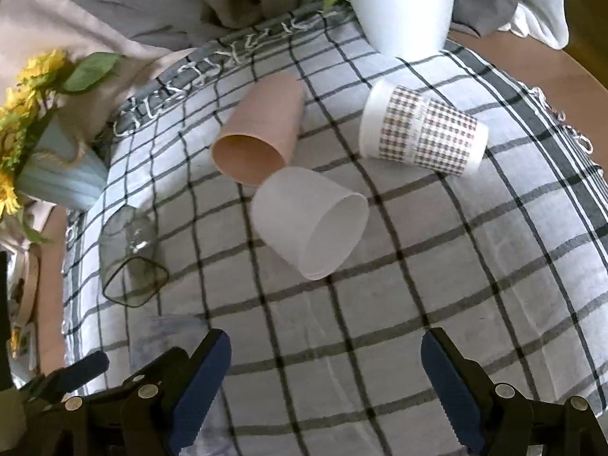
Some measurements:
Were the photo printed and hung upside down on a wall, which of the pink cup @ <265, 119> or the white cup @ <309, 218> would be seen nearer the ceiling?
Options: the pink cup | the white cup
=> the white cup
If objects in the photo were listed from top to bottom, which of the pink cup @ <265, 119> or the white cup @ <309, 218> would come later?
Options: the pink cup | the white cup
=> the white cup
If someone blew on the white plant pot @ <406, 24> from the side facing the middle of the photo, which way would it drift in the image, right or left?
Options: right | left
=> right
